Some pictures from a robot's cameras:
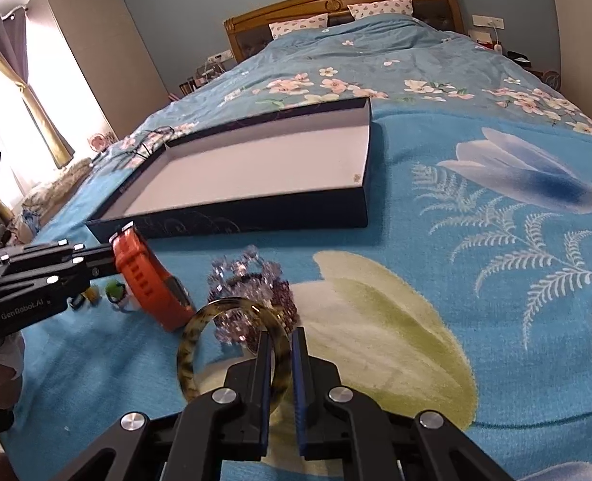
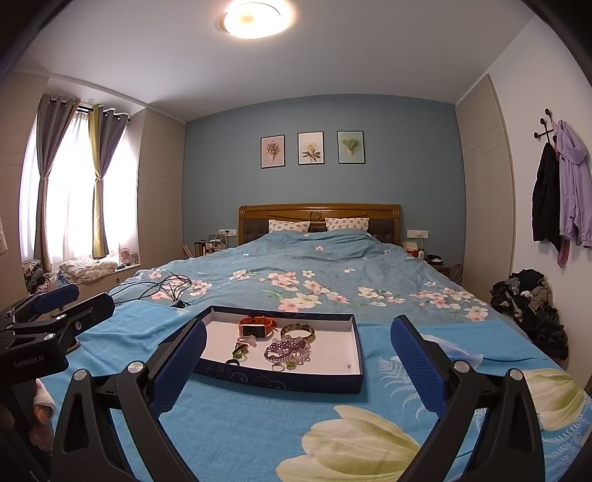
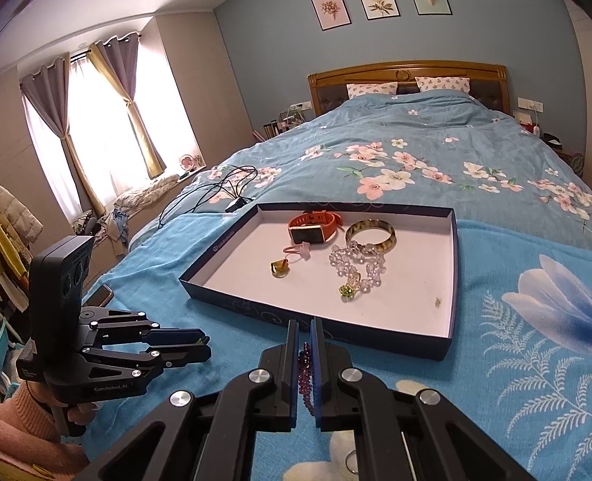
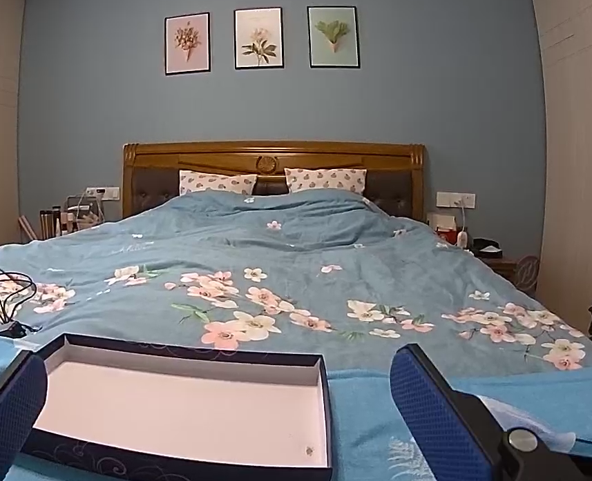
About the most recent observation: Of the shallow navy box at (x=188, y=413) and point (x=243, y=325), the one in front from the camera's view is the shallow navy box at (x=188, y=413).
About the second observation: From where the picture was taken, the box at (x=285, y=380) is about 25.1 centimeters away.
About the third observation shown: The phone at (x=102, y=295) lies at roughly 36.3 centimeters from the camera.
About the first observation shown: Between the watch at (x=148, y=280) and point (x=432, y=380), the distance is 14.1 centimeters.
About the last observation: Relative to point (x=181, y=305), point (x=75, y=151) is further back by 180.2 centimeters.
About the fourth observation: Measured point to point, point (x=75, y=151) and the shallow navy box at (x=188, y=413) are 269.2 centimeters apart.
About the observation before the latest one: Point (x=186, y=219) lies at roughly 54.4 centimeters from the camera.
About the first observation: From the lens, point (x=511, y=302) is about 11.9 centimeters away.
